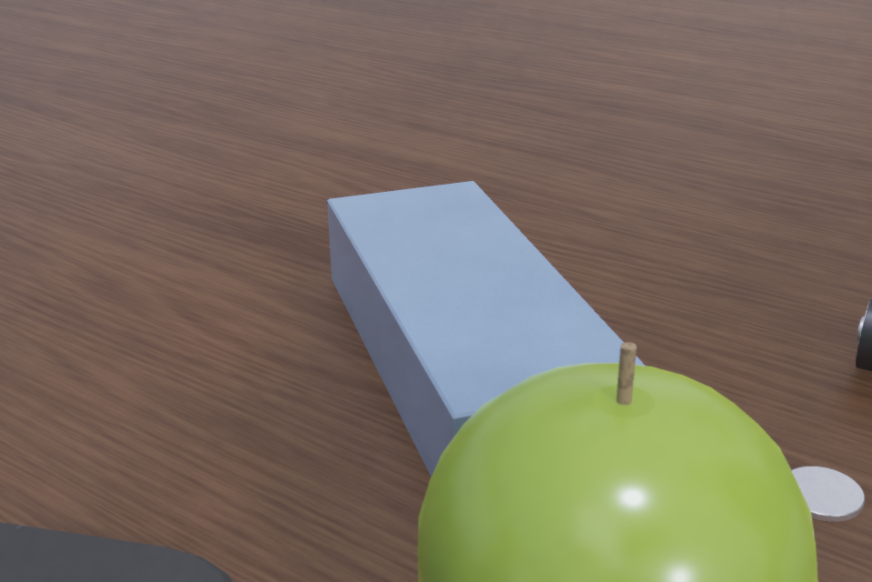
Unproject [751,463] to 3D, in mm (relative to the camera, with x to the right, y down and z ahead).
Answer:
(49, 27, 167)

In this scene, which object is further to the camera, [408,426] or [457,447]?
[408,426]

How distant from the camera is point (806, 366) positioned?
0.301 meters

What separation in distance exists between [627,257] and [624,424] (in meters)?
0.201

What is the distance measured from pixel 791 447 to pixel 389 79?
338 mm

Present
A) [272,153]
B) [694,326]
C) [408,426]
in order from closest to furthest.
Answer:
[408,426] → [694,326] → [272,153]

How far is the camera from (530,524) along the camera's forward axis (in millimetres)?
161

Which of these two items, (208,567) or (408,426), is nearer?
(208,567)

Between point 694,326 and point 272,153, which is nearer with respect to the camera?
point 694,326

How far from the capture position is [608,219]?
0.391 metres

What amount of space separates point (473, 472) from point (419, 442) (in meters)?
0.092

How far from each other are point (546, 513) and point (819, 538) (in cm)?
10.4

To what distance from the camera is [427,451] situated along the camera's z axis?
25.6 cm

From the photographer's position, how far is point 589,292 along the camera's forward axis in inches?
13.42

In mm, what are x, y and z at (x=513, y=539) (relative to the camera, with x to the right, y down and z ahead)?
(12, 37, 161)

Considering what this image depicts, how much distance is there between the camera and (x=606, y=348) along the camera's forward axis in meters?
0.253

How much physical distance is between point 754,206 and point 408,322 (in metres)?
0.188

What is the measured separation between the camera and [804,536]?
0.169 meters

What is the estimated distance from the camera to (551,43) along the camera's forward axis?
0.611 meters

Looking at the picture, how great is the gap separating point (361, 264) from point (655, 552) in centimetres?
15.9

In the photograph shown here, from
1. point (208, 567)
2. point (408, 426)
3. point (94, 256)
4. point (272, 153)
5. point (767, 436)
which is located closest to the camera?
point (767, 436)

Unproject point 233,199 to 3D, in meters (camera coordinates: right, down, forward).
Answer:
(-0.077, -0.035, 0.411)

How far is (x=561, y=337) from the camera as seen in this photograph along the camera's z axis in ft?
0.847
